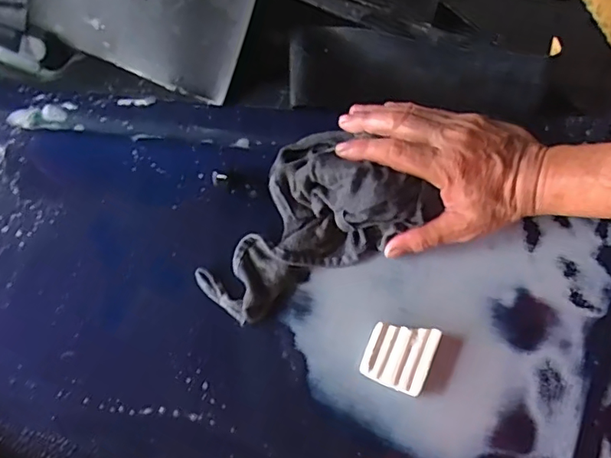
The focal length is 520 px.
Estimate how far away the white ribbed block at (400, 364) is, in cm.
41.5
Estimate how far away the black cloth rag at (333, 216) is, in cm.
43.0
